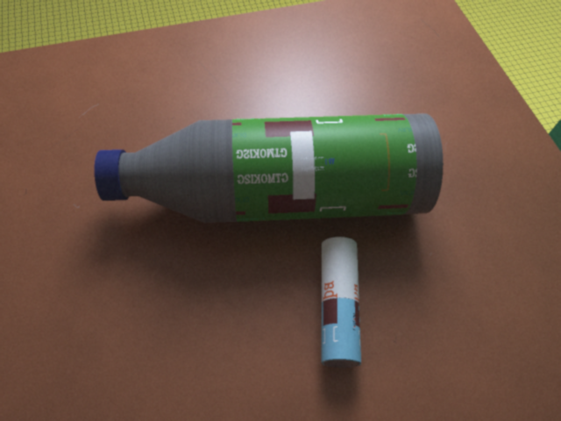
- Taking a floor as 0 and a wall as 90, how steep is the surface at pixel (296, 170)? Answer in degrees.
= 37
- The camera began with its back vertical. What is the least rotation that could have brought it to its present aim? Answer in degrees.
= 60
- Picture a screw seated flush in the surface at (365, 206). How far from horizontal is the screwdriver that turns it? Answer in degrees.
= 5
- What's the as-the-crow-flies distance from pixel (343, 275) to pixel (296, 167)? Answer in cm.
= 6.6
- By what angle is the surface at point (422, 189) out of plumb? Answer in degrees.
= 27
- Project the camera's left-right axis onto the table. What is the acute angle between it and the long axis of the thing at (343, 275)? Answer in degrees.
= 87
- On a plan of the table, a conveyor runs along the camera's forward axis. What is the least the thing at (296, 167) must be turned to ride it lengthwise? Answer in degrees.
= 83
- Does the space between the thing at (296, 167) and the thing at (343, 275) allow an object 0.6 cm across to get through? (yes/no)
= Yes
